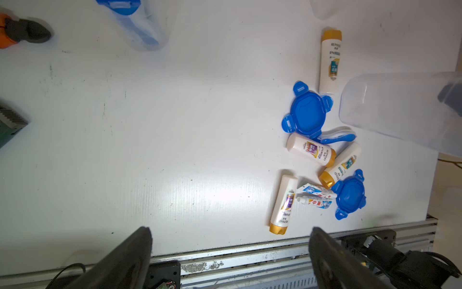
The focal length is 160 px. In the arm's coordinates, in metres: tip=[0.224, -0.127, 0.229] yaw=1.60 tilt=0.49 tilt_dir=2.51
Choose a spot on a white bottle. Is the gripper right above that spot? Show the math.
White bottle: pixel (287, 188)
Spot straight below the gripper: (194, 163)
Error right in the picture ≈ 0.187 m
Error up in the picture ≈ -0.055 m
Picture right, in the arm's axes = (cos(yaw), sin(yaw)) = (cos(1.60), sin(1.60)) = (-0.029, 1.000)
Picture up, in the arm's axes = (-sin(yaw), cos(yaw)) = (-1.000, -0.029)
Move = error right × picture right + error up × picture up = 0.187 × (-0.029, 1.000) + (-0.055) × (-1.000, -0.029) = (0.050, 0.189) m
Goal = tip + move = (0.224, -0.127) + (0.050, 0.189) = (0.274, 0.062) m
Length of the move = √(0.050² + 0.189²) = 0.196 m
Lined up (within 0.02 m)? 0.196 ≥ 0.02, so no
